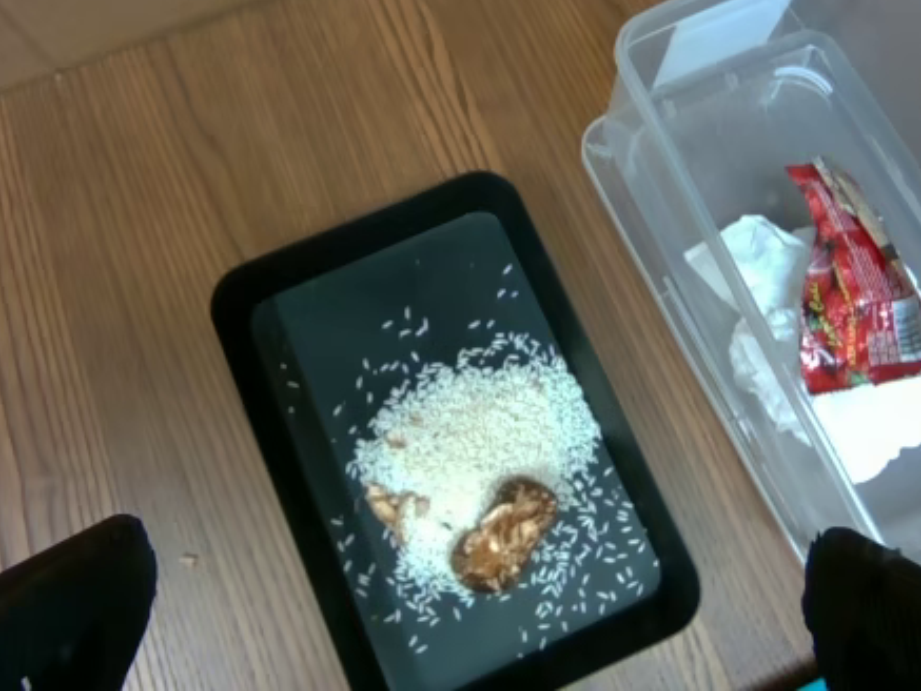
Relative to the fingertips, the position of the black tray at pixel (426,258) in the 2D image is higher.
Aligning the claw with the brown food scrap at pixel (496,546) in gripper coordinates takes 0.007 m to the right and 0.211 m down.
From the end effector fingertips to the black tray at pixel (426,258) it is 0.336 m.
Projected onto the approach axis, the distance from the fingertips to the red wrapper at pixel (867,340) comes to 0.247 m.
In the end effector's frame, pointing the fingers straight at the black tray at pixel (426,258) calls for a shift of 0.035 m to the left and 0.082 m down.
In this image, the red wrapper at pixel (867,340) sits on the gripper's right.
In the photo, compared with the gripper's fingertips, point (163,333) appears higher.
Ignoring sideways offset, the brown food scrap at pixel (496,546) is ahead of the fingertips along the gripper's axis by 0.214 m.
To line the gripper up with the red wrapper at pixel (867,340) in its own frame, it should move 0.203 m to the right and 0.098 m down.
